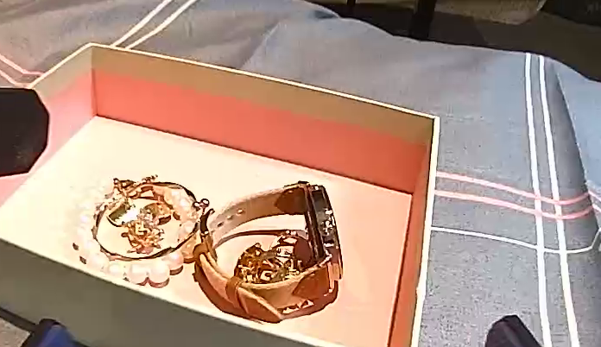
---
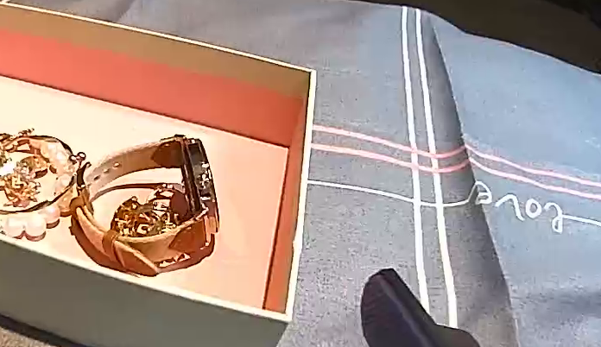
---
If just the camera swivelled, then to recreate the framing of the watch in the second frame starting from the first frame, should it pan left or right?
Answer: Right
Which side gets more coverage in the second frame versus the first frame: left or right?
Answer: Right
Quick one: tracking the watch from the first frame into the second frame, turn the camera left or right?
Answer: Left
